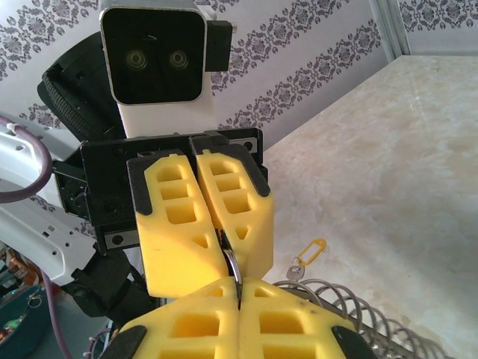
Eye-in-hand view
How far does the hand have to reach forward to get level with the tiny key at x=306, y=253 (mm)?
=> approximately 252 mm
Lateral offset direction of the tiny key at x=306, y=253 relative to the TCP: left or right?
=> right
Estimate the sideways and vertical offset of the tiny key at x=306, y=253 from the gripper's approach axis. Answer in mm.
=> right: 93 mm, down: 192 mm
